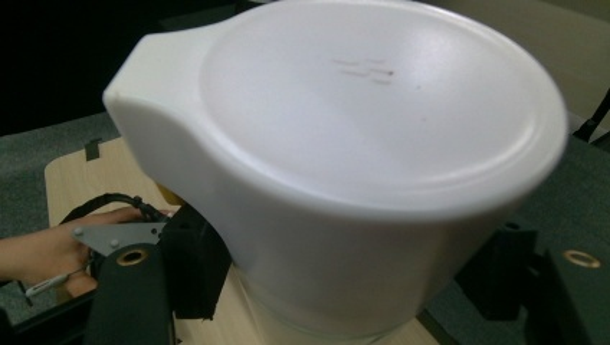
What's the z-distance of the point at <76, 88> from the camera?
1305 mm

Tell me which of the point at <71, 258> and the point at <563, 76> is more distant from the lens.
The point at <563, 76>

Need to know the nearer one: the point at <51, 246> or the point at <58, 197>.
The point at <51, 246>

depth check: the point at <17, 206> beyond the point at <486, 328>?
Yes

How far is the point at <563, 76> to the point at <51, 246>?
1811 mm

